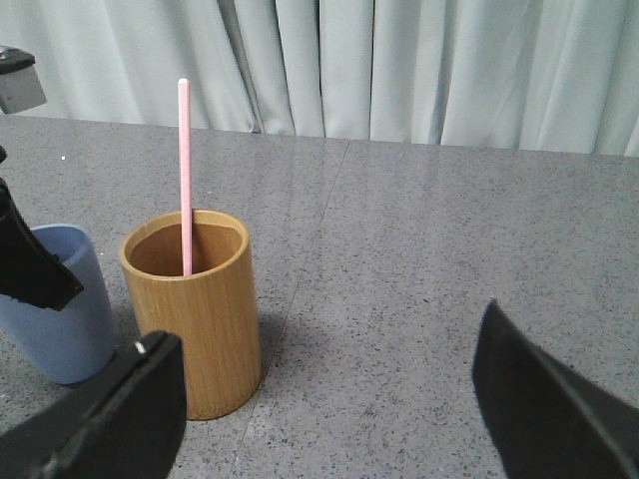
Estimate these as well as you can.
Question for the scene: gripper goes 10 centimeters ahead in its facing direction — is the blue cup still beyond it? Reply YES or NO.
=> YES
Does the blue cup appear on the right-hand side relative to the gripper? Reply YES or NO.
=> NO
